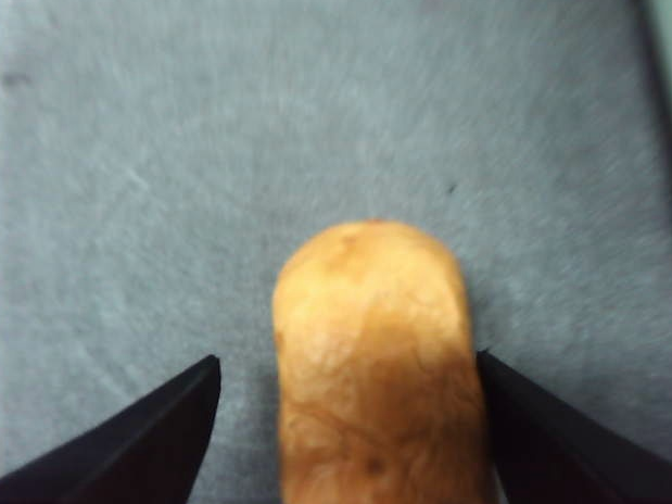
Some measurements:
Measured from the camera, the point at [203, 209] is 15.5 centimeters away.
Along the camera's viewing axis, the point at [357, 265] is 10.5 centimeters out.
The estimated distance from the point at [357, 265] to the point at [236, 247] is 6.0 centimeters.
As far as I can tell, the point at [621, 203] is 16.3 centimeters from the camera.
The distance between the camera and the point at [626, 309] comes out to 15.7 centimeters.
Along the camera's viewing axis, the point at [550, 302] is 15.6 centimeters out.
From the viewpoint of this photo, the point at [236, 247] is 15.3 centimeters away.
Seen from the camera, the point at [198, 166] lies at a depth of 15.7 centimeters.
